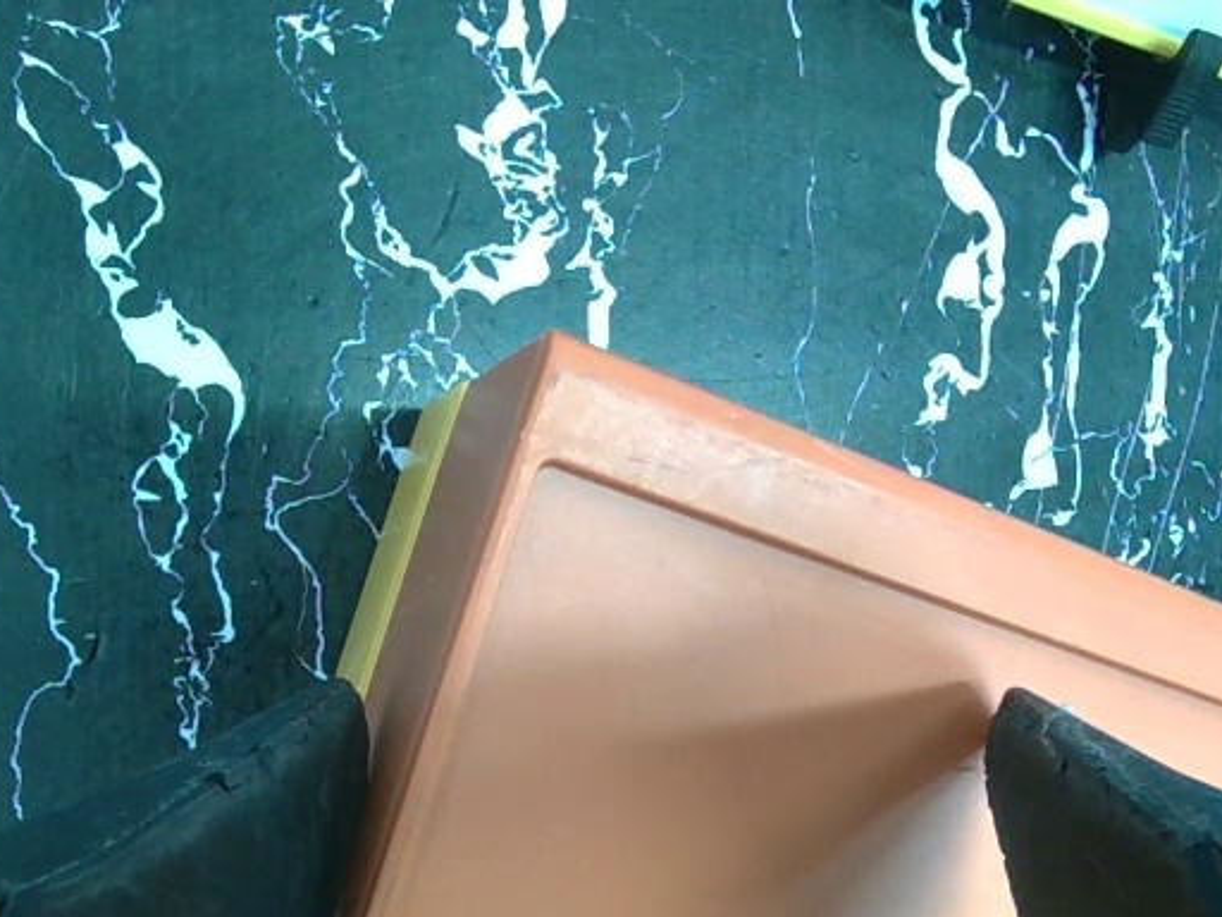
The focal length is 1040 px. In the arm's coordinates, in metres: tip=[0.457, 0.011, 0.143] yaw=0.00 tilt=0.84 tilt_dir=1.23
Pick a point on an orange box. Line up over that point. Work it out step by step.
Orange box: pixel (705, 631)
Spot straight below the gripper: (674, 706)
Gap right in the image ~ -0.001 m
Gap up in the image ~ 0.013 m
Image right, in the arm's axes = (cos(yaw), sin(yaw)) = (cos(0.00), sin(0.00)) = (1.000, 0.000)
Image up, in the arm's axes = (-sin(yaw), cos(yaw)) = (0.000, 1.000)
Move = gap right * image right + gap up * image up = -0.001 * (1.000, 0.000) + 0.013 * (0.000, 1.000) = (-0.001, 0.013) m
Goal = tip + move = (0.457, 0.011) + (-0.001, 0.013) = (0.456, 0.024) m
Length of the move = sqrt((-0.001)**2 + 0.013**2) = 0.013 m
Lined up already (within 0.02 m)? 0.013 < 0.02, so yes
